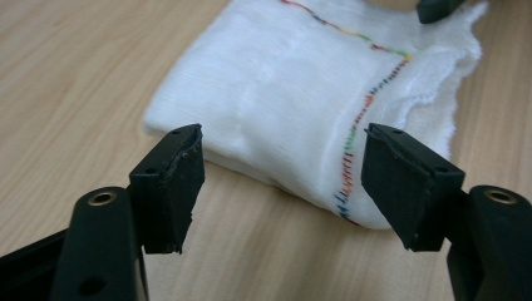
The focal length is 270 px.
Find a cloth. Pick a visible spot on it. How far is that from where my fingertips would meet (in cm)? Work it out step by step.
Where the fingertips would meet: pixel (278, 138), depth ≈ 10.8 cm
Cloth: pixel (305, 69), depth ≈ 13.0 cm
Forward = object depth - fingertip depth = 13.0 - 10.8 = 2.2 cm
Right of the fingertips ≈ 1.4 cm
Down from the fingertips ≈ -3.4 cm
Distance = sqrt(forward^2 + right^2 + down^2) = sqrt(2.2^2 + 1.4^2 + (-3.4)^2) = 4.3 cm
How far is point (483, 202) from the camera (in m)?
0.064
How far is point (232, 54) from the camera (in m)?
0.139
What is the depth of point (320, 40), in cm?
14.6
